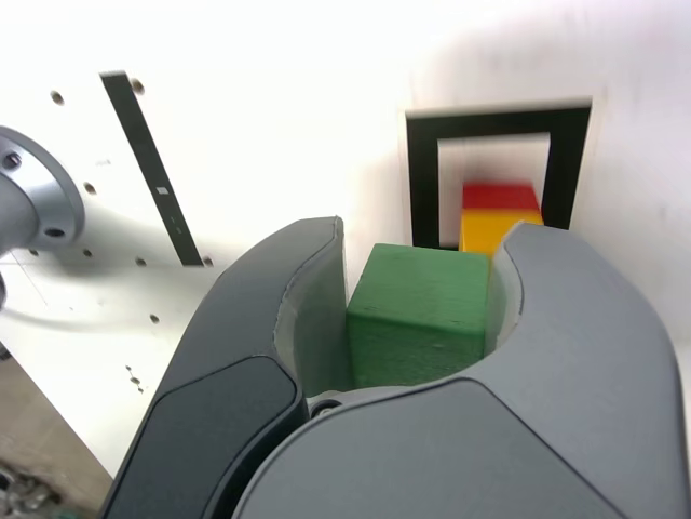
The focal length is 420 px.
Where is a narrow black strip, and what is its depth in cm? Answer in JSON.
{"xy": [116, 81], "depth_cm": 26.6}
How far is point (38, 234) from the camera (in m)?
0.33
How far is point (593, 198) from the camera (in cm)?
24.7
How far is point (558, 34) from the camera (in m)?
0.20
